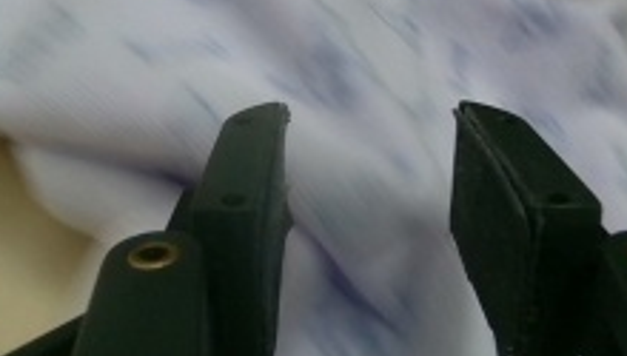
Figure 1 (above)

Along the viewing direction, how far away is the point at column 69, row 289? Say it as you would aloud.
Sixteen centimetres.

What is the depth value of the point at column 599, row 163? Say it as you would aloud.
Twenty-two centimetres.

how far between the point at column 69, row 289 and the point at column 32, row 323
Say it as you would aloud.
One centimetre.

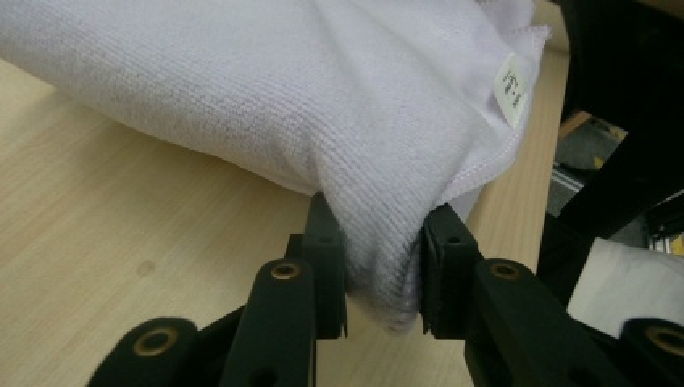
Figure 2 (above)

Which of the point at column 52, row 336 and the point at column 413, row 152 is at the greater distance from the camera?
The point at column 52, row 336.

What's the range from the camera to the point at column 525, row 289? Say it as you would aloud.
Six centimetres.

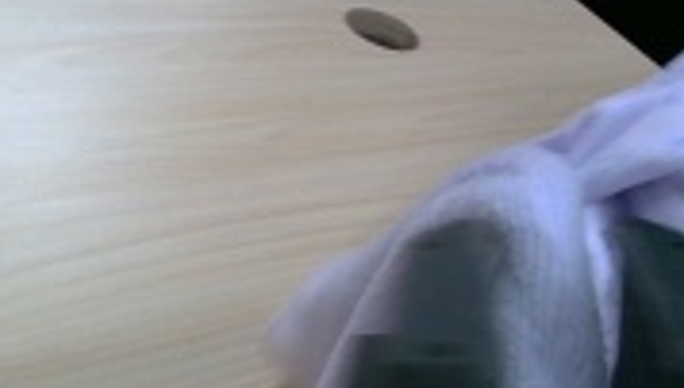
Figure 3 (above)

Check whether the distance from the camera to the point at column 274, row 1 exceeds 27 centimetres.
Yes.

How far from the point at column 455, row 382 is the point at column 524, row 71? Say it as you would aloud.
Fifty-one centimetres.

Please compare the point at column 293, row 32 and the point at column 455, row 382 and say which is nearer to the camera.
The point at column 455, row 382.

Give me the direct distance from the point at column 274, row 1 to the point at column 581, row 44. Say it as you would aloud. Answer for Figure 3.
Twenty-five centimetres.

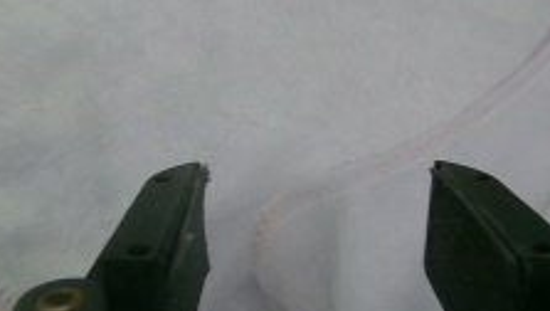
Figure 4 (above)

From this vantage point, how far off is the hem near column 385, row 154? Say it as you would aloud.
Nineteen centimetres.

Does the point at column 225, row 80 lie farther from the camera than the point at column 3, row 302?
Yes.

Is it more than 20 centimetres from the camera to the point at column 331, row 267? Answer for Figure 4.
No.

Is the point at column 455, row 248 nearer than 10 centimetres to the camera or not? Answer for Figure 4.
Yes.

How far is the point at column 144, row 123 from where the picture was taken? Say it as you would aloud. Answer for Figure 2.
Ten centimetres.

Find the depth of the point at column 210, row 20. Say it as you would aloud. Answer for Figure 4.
Twenty-one centimetres.

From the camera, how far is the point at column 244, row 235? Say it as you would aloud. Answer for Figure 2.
Fifteen centimetres.

